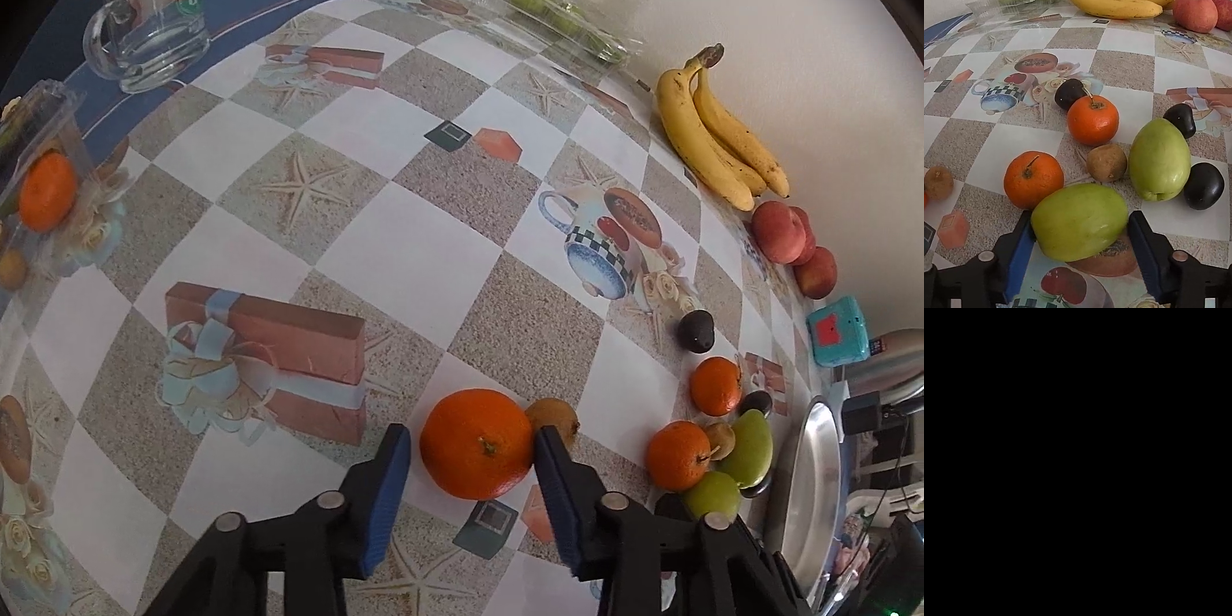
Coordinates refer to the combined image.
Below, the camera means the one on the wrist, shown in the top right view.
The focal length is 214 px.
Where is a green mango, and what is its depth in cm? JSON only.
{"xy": [1080, 222], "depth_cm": 9.5}
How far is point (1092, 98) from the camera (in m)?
0.140
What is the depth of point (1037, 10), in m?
0.340
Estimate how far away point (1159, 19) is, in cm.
27.3
